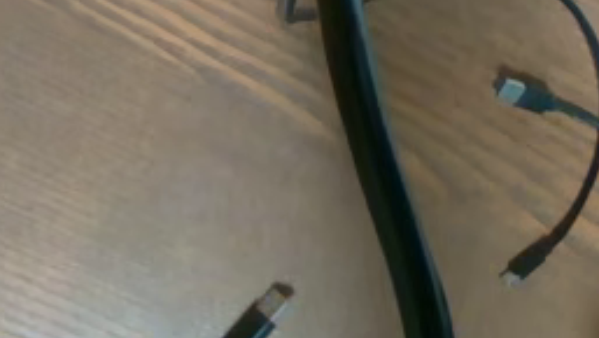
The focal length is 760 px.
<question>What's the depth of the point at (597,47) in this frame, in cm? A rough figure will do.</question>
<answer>41 centimetres, roughly.</answer>
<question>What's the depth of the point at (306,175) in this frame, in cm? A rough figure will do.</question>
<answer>39 centimetres, roughly.</answer>
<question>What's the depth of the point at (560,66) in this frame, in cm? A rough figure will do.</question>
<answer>41 centimetres, roughly.</answer>
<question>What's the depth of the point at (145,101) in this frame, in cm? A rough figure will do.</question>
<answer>39 centimetres, roughly.</answer>
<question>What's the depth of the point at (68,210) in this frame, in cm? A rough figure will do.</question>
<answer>38 centimetres, roughly.</answer>
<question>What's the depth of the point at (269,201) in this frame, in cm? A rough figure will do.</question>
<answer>38 centimetres, roughly.</answer>
